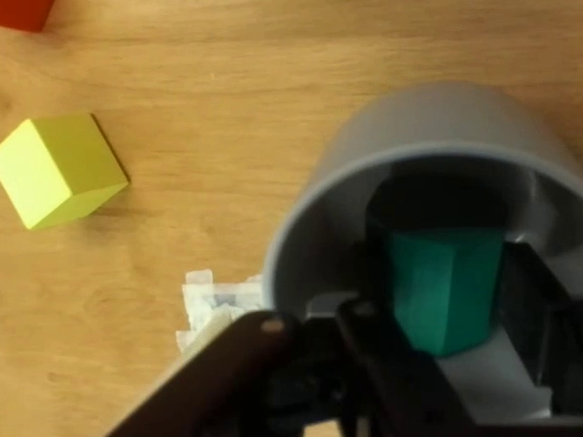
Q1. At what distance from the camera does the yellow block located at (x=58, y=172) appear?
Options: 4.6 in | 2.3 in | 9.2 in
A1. 9.2 in

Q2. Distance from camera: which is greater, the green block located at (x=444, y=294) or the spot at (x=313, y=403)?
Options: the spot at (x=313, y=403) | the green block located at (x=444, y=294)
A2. the green block located at (x=444, y=294)

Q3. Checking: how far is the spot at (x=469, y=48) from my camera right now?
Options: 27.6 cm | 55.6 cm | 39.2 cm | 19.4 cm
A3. 19.4 cm

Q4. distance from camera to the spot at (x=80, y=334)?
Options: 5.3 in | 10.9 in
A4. 10.9 in

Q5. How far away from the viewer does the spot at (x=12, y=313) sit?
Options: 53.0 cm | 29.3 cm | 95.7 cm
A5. 29.3 cm

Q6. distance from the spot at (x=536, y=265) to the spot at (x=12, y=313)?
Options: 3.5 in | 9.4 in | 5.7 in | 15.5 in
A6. 9.4 in

